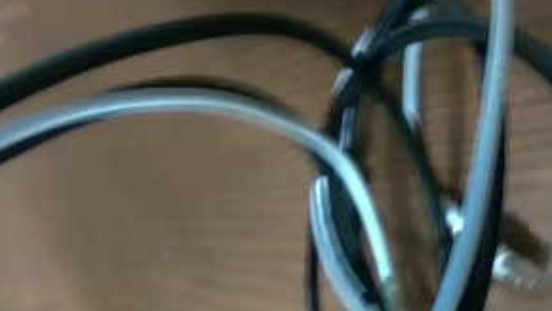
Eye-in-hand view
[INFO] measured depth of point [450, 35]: 5.8 inches
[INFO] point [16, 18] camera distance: 16.5 inches
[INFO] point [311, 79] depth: 8.0 inches
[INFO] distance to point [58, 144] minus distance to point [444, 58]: 9.4 inches
